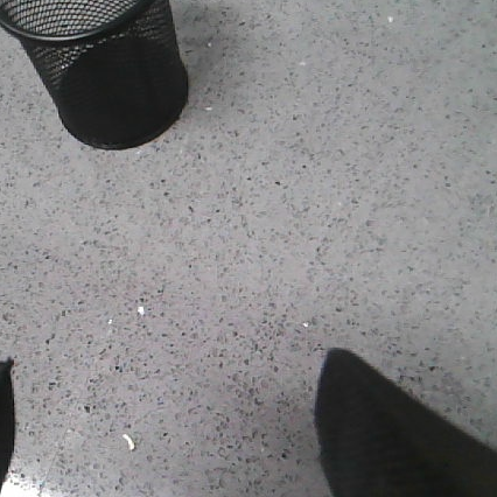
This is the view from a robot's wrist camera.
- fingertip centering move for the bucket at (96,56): 3.1 centimeters left, 5.8 centimeters up
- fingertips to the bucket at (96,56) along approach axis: 18.0 centimeters
